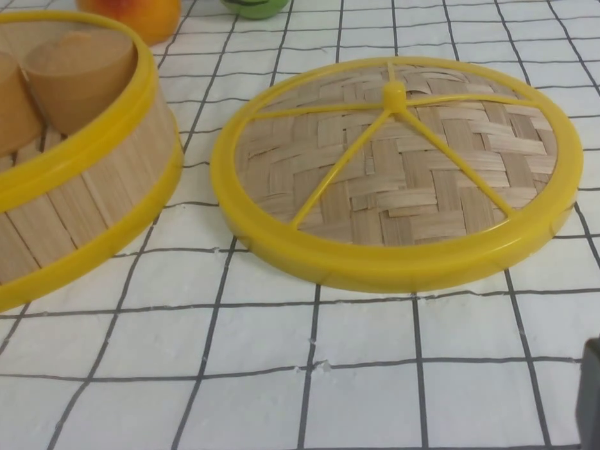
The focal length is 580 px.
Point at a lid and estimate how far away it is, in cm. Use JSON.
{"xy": [394, 169], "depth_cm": 31.5}
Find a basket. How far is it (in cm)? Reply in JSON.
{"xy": [65, 212], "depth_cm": 29.0}
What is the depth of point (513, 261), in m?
0.295
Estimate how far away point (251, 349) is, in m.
0.270
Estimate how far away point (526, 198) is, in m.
0.305
